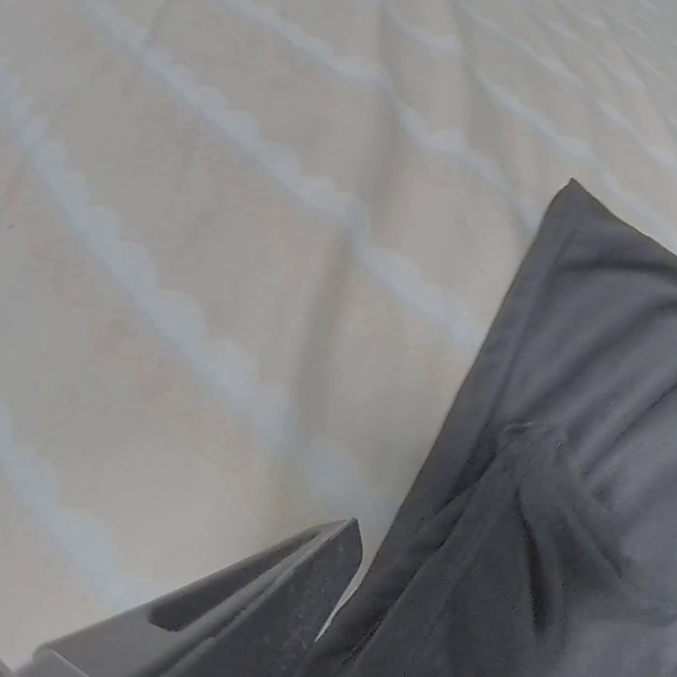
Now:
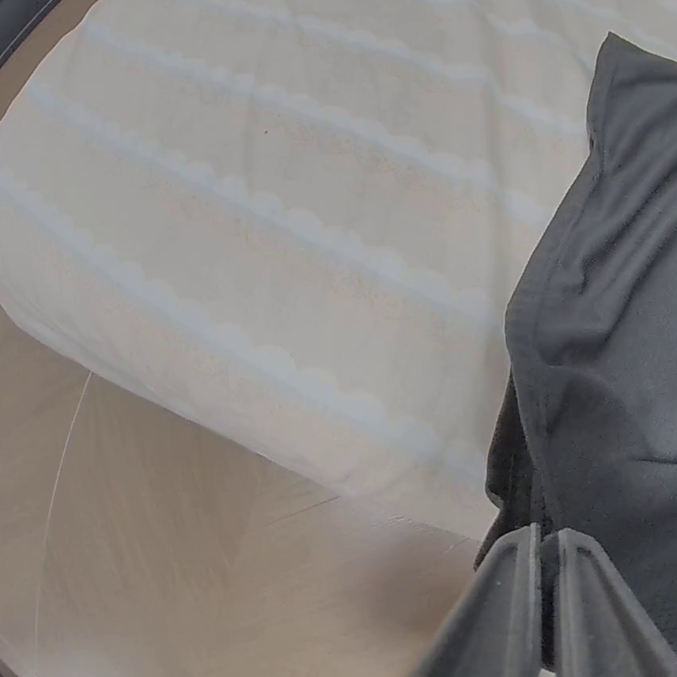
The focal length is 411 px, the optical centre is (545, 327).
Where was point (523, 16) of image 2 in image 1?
[454, 123]
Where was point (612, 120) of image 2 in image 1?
[543, 327]
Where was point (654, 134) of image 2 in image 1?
[603, 362]
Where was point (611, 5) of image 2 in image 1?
[584, 136]
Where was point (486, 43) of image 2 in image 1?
[381, 152]
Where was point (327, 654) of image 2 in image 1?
out of view
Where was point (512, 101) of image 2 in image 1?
[383, 264]
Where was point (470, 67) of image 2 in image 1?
[336, 188]
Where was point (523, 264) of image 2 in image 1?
hidden
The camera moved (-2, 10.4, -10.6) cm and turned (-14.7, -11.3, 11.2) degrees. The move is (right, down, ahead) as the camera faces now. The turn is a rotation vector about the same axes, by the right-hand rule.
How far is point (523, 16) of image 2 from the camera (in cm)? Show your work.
In image 1: (454, 123)
Lens distortion: too large to triangulate
Depth ≈ 29.8 cm
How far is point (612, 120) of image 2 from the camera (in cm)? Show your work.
In image 1: (543, 327)
Lens distortion: too large to triangulate
Depth ≈ 28.4 cm
